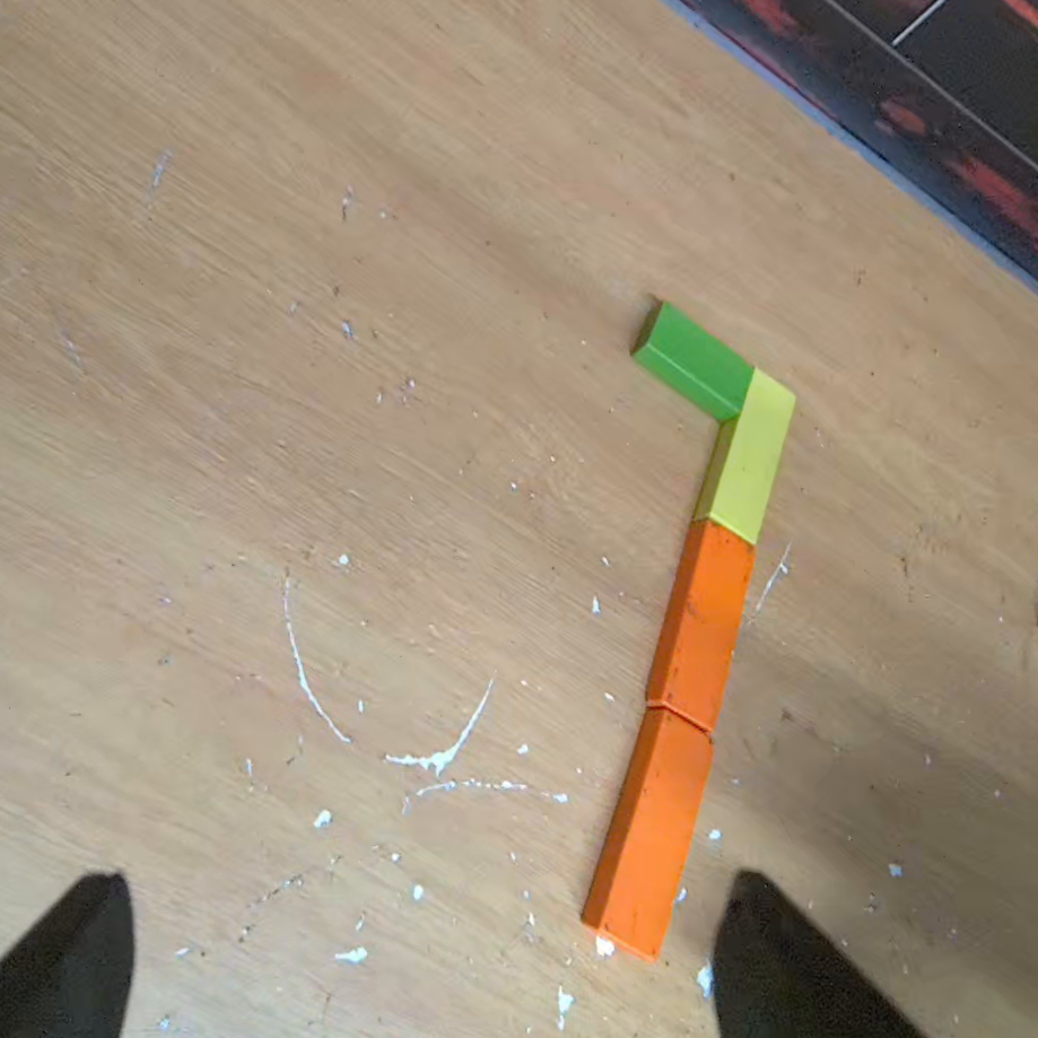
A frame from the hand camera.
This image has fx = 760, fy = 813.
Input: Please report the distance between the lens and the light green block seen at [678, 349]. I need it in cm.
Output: Close to 39 centimeters.
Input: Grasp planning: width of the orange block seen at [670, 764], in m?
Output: I'd say 0.03 meters.
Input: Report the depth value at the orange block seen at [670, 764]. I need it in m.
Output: Approximately 0.33 meters.
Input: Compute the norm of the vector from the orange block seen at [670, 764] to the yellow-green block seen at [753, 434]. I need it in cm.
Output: They're about 16 centimeters apart.
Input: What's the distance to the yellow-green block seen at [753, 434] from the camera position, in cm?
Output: Roughly 39 centimeters from the viewpoint.
